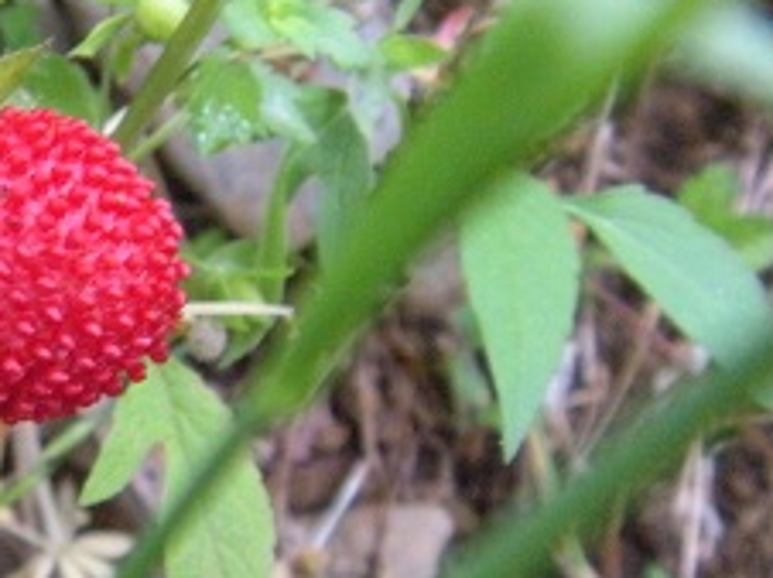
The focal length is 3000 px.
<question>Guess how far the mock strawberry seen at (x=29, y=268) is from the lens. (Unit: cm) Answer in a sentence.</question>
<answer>It's roughly 11 cm from the lens.</answer>
